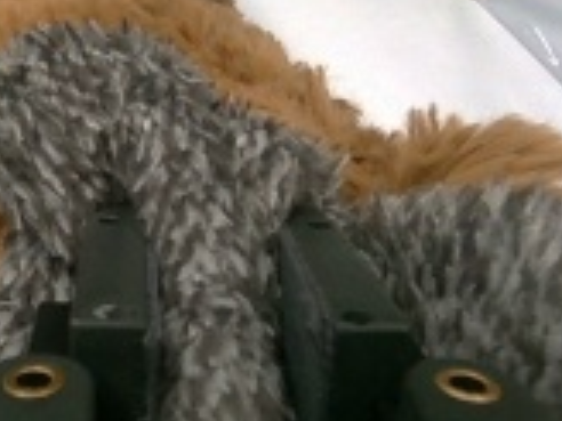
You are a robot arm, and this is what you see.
- Distance of the grey garment at pixel (502,296) from the lens (centimetres)? Roughly is fine.
- about 10 cm
- How far do you reckon the grey garment at pixel (502,296) is from pixel (114,77) (centimetres)? Roughly is fine.
- about 7 cm
- How far is pixel (488,419) from me, looking through this camera (centimetres)? Roughly is fine.
- about 7 cm
- For pixel (556,80) and pixel (310,402), which is farther from the camera?
- pixel (556,80)
- Tell me the distance from the viewpoint to pixel (457,398). In centimetres, please. Roughly is fine.
- about 7 cm
- What is the direct line distance between pixel (310,402) and pixel (471,49) (centimetres)? Roughly is fine.
- about 27 cm
- Pixel (471,49) — depth (centimetres)? Roughly is fine.
- about 33 cm
